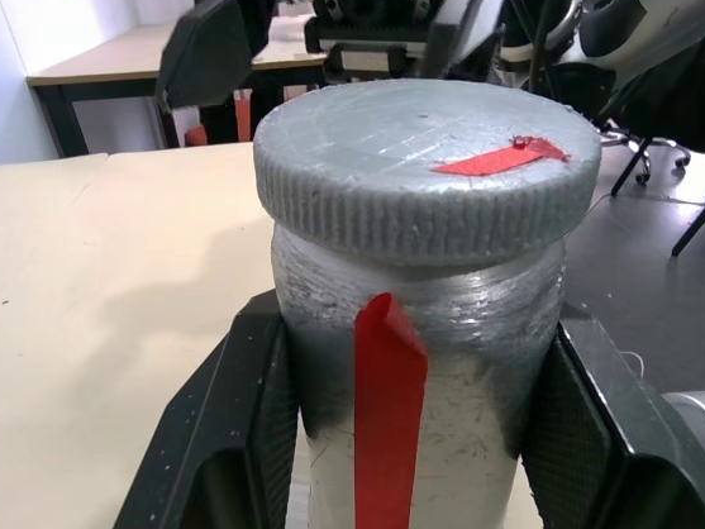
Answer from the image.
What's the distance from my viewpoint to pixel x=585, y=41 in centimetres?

around 34.4 centimetres

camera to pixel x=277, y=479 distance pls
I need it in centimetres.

around 7.1 centimetres

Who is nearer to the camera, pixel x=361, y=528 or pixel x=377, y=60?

pixel x=361, y=528

